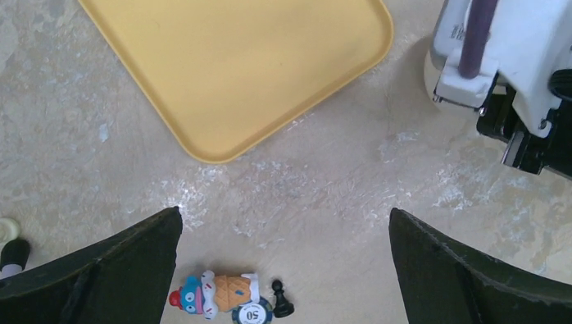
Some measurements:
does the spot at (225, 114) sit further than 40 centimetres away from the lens no
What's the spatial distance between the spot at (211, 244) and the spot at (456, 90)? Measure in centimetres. It's about 27.0 centimetres.
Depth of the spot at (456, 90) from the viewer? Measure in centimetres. It's roughly 13.8 centimetres from the lens.
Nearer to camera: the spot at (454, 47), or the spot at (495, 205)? The spot at (454, 47) is closest.
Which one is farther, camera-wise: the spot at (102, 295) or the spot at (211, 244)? Probably the spot at (211, 244).
